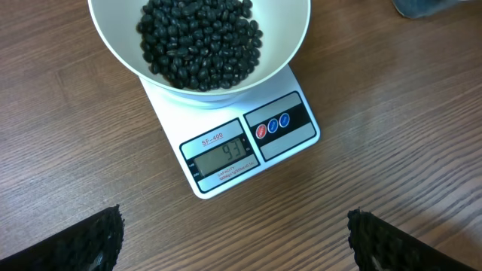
[INFO] left/right shift for the bean-filled bowl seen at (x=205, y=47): left 0.035 m
[INFO] the display left/right of gripper: left
[INFO] remaining end effector advance to the bean-filled bowl: 0.178 m
[INFO] vertical fingertip jog to the bean-filled bowl in wrist frame: up 0.045 m
[INFO] the display depth along approach from fingertips: 0.152 m
